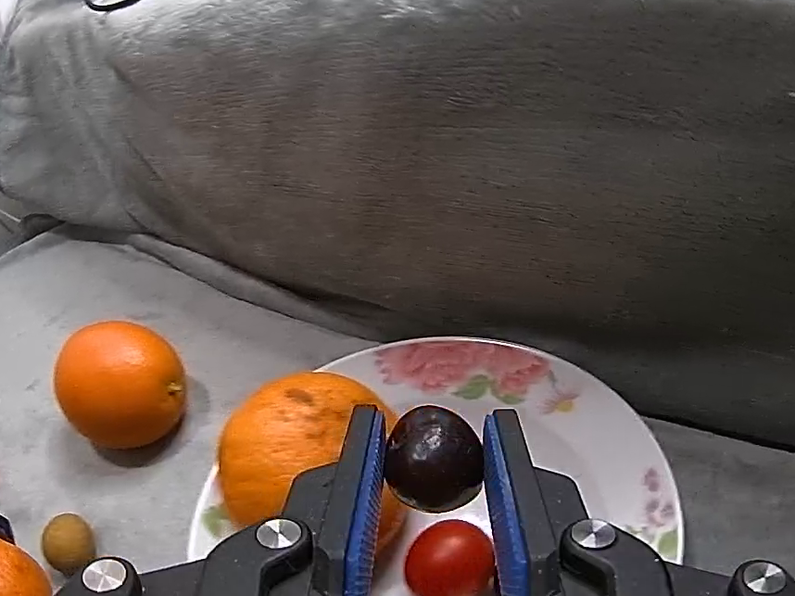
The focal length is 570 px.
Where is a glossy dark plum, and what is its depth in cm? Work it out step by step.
Pixel: (435, 458)
Edge pixels: (433, 406), (433, 513)
Size in pixels = 513 − 406 = 107 px
Actual size ≈ 2.3 cm
Depth = focal length × actual size ÷ size in pixels = 570 × 2.3 ÷ 107 = 12.3 cm
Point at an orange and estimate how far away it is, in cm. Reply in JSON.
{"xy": [117, 379], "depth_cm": 23.0}
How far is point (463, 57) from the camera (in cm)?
18.2
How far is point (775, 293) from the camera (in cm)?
17.8
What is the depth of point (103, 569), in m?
0.065
